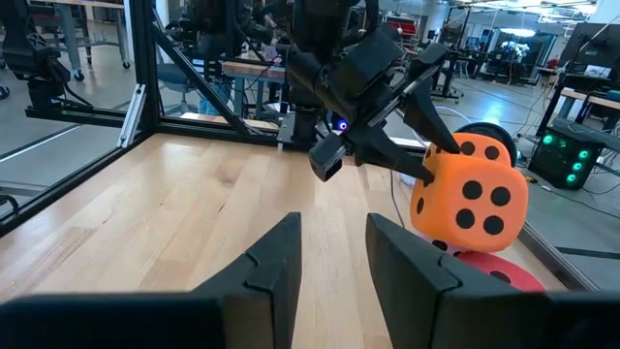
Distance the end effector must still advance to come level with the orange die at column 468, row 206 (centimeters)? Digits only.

17.8

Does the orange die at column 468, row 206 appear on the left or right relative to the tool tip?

right

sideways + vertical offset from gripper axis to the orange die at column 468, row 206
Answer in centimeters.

right 14.5, down 8.2

